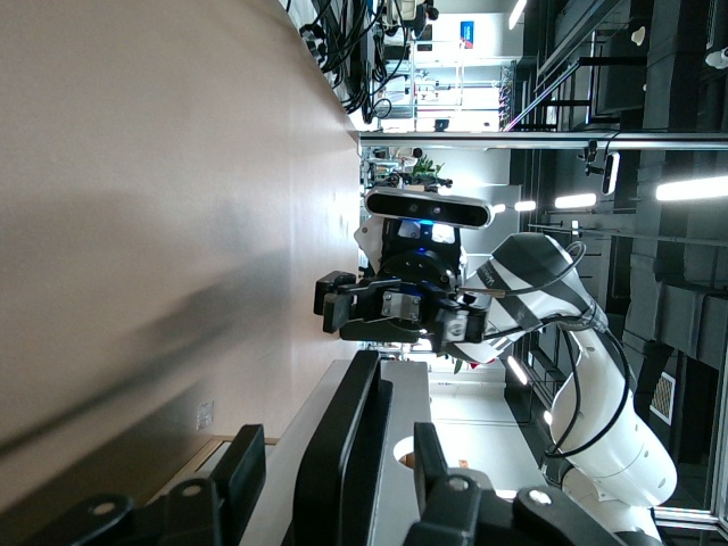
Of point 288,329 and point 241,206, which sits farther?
point 288,329

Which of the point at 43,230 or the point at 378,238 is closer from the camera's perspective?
the point at 43,230

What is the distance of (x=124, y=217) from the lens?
284 millimetres

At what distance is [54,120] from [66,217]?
0.165 feet

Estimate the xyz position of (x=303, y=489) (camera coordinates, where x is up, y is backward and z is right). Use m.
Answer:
(-0.069, -0.143, -0.021)

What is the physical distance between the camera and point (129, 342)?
29.1cm

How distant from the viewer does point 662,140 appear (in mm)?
1301

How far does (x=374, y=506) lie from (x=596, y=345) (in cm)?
51.6

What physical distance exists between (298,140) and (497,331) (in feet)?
1.405

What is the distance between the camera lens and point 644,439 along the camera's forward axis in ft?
1.976

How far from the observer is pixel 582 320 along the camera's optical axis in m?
0.563

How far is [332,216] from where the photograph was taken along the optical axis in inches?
39.95

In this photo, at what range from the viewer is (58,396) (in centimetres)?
23.3

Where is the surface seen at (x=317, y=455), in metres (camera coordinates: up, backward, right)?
(-0.063, -0.155, -0.018)

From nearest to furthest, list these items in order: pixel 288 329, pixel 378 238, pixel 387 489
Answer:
pixel 387 489
pixel 378 238
pixel 288 329

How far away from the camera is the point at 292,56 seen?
663mm

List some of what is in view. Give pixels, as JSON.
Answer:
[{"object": "handle", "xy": [355, 449]}]

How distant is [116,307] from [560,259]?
0.454 m
